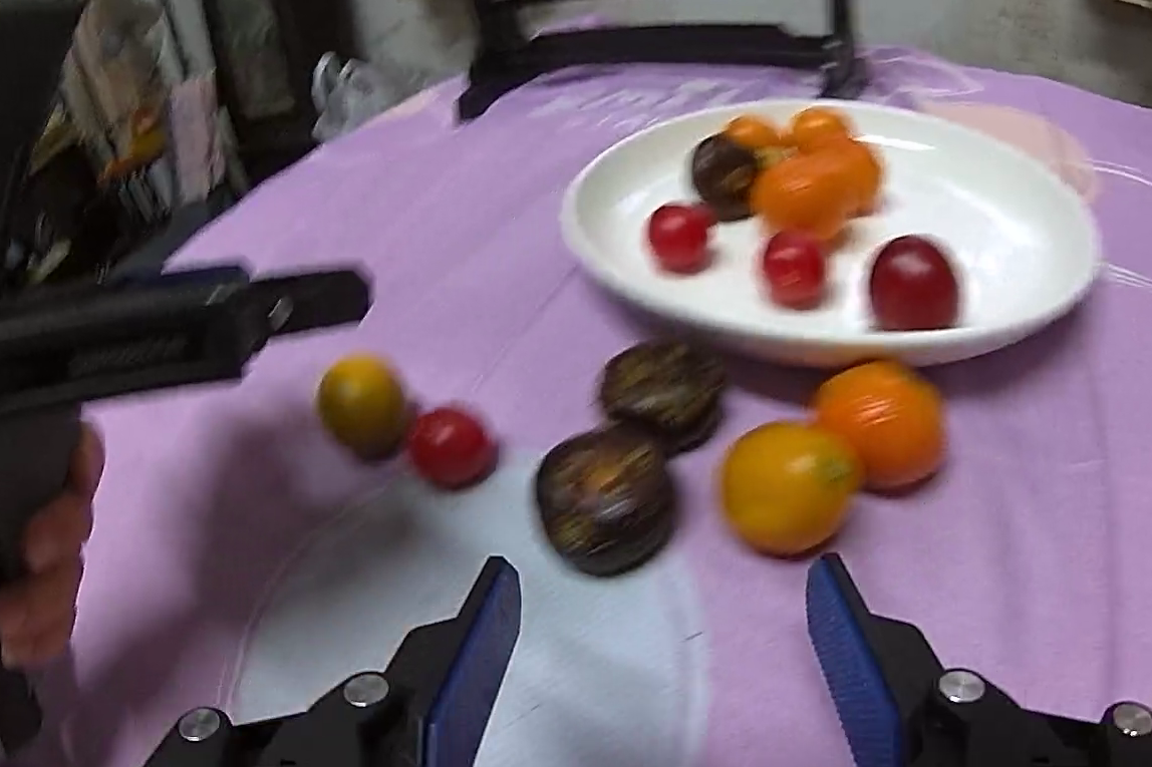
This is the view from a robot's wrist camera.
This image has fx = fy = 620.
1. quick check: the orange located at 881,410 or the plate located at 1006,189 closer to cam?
The orange, by the look of it.
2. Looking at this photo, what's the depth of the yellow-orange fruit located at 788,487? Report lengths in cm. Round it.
Somewhere near 16cm.
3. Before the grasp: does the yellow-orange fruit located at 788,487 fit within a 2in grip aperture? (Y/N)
Y
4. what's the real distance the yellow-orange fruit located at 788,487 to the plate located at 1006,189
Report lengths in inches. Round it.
~10in
